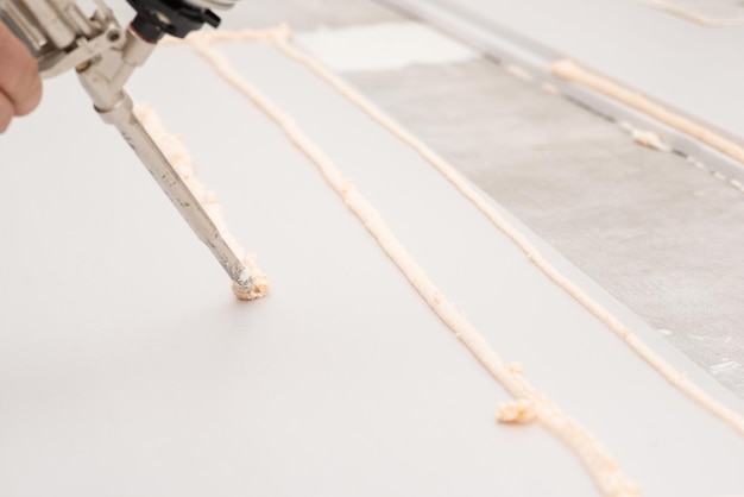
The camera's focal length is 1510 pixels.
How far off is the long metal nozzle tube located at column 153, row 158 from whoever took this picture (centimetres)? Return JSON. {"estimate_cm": 100.6}
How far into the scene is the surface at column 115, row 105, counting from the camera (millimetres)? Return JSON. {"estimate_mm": 974}
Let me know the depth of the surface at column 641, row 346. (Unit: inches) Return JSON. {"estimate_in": 41.9}
